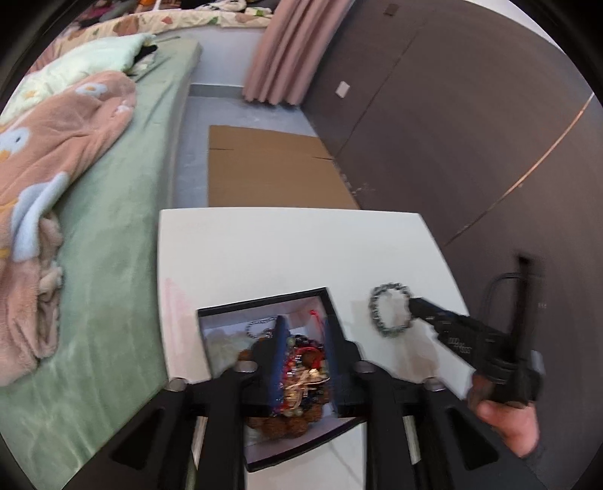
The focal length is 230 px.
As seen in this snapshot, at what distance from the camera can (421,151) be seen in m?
0.72

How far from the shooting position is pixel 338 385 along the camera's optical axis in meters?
0.07

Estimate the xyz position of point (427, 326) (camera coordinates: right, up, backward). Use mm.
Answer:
(179, -93, -290)

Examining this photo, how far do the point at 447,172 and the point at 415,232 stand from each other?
0.47m

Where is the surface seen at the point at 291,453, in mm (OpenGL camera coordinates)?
(-8, -127, -115)

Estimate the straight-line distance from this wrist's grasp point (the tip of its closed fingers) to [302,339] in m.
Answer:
0.06

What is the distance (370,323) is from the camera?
25.9 centimetres

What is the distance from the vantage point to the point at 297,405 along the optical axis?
15.5 centimetres

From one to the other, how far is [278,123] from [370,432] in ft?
5.03

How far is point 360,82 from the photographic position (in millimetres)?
918

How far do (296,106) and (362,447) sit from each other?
1.93 metres

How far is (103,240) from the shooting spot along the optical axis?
7.20 inches

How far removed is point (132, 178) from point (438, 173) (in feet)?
2.83

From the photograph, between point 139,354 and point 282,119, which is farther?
point 282,119

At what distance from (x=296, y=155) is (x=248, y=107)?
0.58 m

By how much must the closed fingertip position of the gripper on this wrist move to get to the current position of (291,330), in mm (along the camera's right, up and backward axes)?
(-11, -31, -86)

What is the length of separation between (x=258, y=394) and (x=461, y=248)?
0.80 m

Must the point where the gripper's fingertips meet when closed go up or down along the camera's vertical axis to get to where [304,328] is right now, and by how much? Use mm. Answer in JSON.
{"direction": "down", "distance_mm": 29}

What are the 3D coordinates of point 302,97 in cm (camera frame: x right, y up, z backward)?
(-0.9, 117.8, -135.8)

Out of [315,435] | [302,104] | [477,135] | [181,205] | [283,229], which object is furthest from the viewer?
[302,104]

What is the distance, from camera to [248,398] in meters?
0.06

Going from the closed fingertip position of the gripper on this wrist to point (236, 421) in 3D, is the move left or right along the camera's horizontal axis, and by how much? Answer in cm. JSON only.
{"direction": "left", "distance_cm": 1.8}

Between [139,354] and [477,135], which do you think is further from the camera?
[477,135]

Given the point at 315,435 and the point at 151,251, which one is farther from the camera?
the point at 151,251

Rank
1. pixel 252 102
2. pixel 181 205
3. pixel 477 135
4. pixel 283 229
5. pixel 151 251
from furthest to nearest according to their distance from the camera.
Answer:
pixel 252 102 > pixel 181 205 > pixel 477 135 > pixel 283 229 > pixel 151 251

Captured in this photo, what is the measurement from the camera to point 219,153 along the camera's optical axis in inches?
37.40

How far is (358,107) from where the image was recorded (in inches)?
38.32
